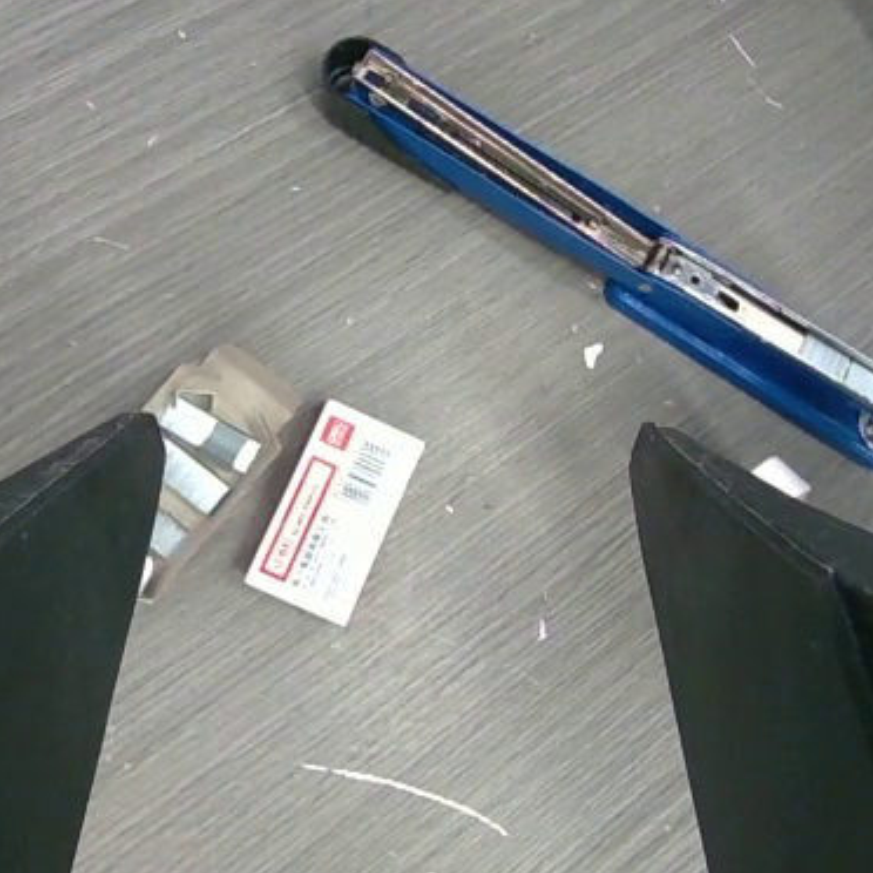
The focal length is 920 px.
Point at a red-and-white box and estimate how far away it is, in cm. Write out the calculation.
Pixel: (346, 491)
Opposite edges: (295, 603), (376, 421)
Size in pixels = √((376 - 295)² + (603 - 421)²) = 199 px
Real size ≈ 6.7 cm
Depth = focal length × real size / size in pixels = 920 × 6.7 / 199 = 31.0 cm
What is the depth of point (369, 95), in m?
0.325
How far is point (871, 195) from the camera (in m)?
0.404
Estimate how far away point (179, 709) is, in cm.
30.9
